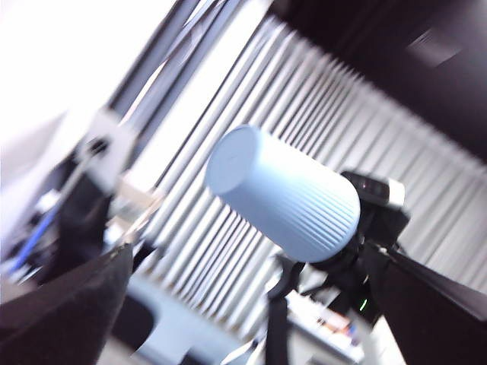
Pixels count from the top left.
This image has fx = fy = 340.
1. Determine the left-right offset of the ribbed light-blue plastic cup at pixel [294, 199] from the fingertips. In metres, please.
About 0.043 metres to the right, I think.
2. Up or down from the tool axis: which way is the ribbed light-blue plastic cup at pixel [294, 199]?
It's down in the gripper's frame.
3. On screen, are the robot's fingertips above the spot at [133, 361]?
Yes.
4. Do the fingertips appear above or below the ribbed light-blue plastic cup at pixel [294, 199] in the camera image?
In the camera image, the fingertips are below the ribbed light-blue plastic cup at pixel [294, 199].
